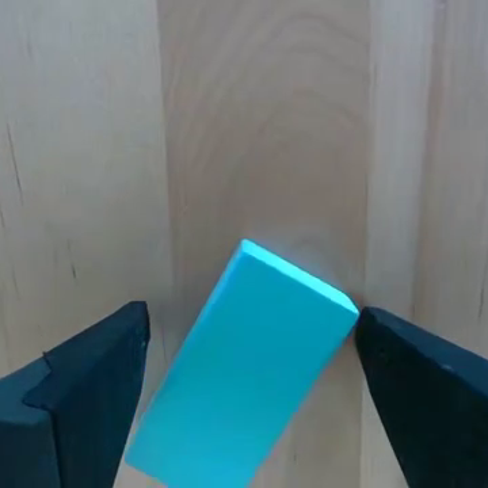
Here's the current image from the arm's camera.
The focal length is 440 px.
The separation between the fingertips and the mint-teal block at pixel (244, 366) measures 0.5 in.
